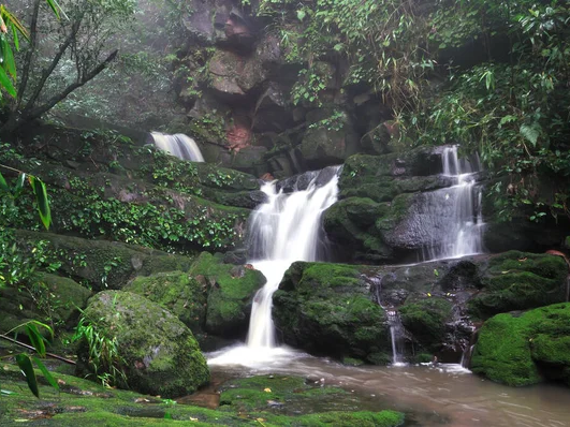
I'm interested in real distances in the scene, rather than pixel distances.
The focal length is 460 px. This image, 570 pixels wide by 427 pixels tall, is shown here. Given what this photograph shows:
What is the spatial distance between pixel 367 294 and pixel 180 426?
17.6 feet

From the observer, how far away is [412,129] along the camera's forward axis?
1210 centimetres

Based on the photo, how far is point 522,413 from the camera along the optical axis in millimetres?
4547

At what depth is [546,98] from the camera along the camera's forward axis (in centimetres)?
788

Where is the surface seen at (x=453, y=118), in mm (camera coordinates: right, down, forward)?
(3305, -1863, 9012)

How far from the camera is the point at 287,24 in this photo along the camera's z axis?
16.3 metres

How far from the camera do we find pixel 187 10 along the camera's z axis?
18.3 m

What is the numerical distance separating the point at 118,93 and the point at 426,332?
60.6 feet

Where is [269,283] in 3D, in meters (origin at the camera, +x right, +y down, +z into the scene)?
(-0.30, 1.39, 9.14)

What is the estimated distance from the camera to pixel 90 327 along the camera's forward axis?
456cm

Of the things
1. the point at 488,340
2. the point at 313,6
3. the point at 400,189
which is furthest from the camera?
the point at 313,6

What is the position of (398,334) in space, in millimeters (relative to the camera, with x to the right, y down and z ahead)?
(1706, 1810, 6896)

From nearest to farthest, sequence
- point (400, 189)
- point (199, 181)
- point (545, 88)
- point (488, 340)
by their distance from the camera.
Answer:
point (488, 340), point (545, 88), point (400, 189), point (199, 181)

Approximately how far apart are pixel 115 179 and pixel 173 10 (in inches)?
422

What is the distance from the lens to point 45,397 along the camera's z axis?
3199 mm

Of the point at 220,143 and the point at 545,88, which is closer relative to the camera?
the point at 545,88

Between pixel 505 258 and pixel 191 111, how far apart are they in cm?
1326

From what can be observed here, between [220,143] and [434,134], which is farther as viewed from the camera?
[220,143]

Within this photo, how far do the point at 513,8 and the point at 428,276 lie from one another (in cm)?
583

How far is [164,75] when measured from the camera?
64.5ft

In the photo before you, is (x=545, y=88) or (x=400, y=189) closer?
(x=545, y=88)

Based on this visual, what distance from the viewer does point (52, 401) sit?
9.96 ft

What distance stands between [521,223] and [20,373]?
7.89m
